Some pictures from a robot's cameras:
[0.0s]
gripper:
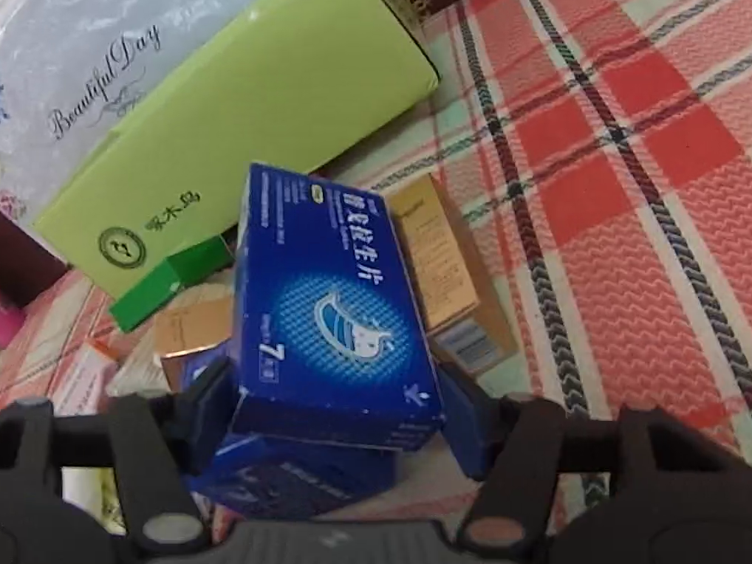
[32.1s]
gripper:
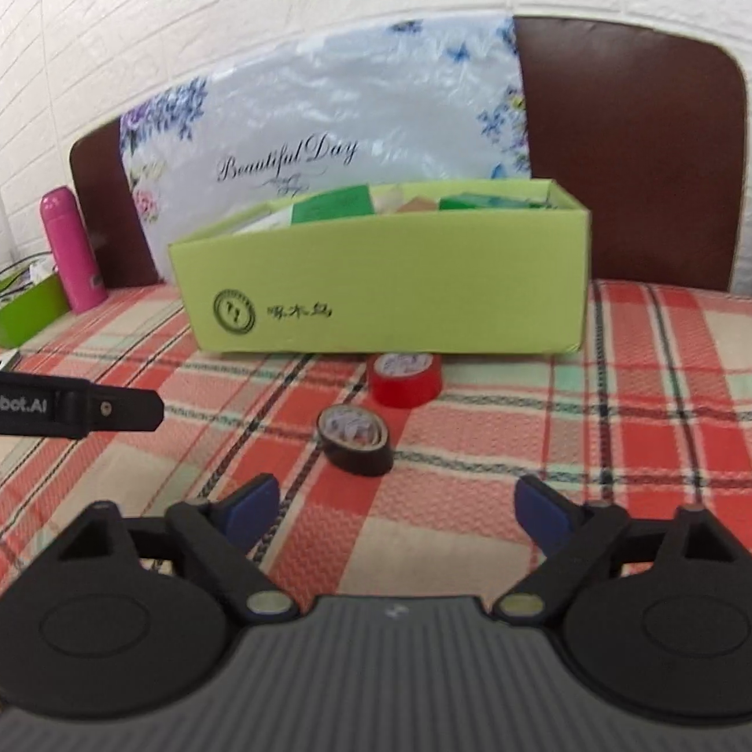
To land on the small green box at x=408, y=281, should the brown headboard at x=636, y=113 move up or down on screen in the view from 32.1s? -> Down.
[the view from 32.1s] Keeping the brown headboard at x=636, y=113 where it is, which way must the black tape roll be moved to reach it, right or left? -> Right.
